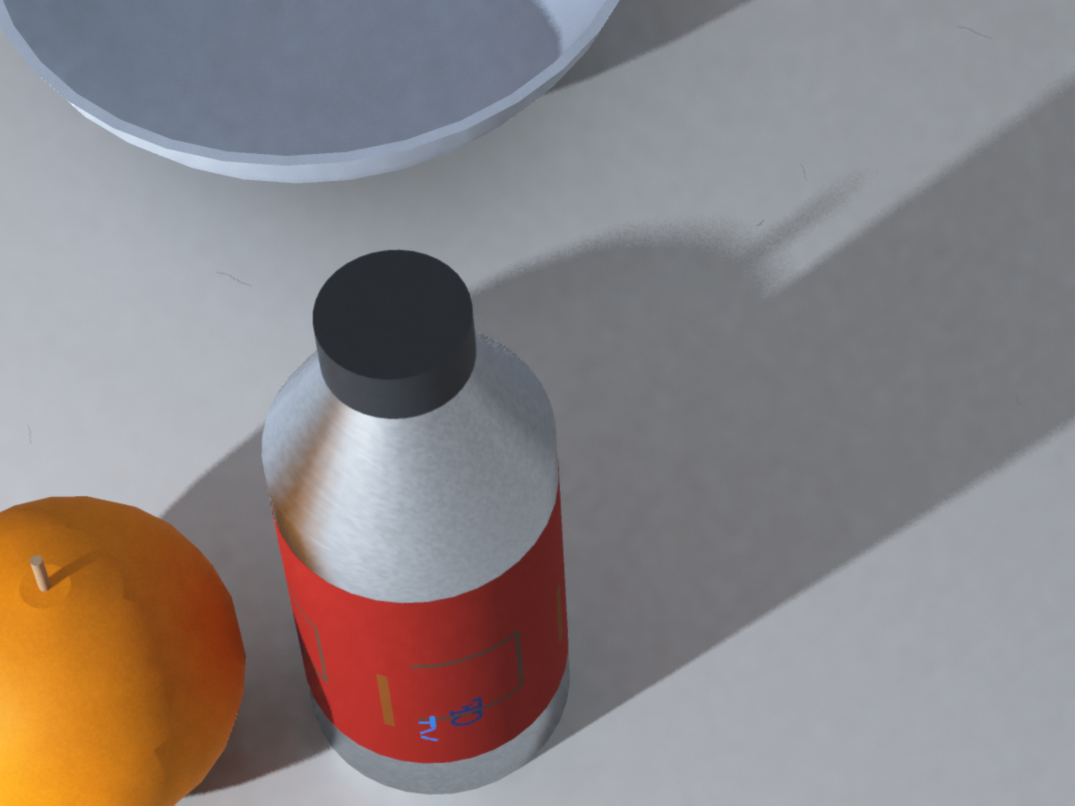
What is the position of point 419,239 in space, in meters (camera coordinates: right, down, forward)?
(-0.029, -0.041, 0.739)

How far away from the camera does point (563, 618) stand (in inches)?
25.07

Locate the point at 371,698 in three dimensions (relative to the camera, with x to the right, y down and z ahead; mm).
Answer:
(-35, 62, 621)

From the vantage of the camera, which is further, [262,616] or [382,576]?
[262,616]

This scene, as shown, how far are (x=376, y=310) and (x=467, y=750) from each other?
125 millimetres

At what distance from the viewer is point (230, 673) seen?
62.4 centimetres

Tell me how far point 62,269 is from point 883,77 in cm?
21.5

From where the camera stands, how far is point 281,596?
0.682 meters

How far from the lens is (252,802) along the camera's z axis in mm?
653

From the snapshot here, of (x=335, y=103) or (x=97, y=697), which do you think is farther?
(x=335, y=103)

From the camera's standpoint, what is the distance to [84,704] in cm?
60.0

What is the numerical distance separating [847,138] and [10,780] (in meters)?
0.277

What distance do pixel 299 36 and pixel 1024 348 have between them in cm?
20.6

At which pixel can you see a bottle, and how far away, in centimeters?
(420, 531), 56.9 centimeters

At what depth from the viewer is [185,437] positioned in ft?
2.323

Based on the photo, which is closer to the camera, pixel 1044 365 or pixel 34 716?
pixel 34 716

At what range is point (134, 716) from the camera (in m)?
0.603

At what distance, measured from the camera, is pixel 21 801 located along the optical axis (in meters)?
0.609
